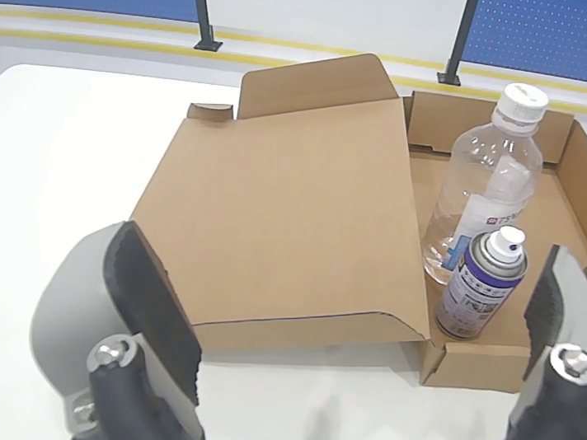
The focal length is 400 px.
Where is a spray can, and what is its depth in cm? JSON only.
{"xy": [493, 264], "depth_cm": 26.5}
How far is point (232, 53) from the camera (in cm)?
223.7
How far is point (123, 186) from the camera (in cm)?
40.7
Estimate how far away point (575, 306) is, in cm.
9.8
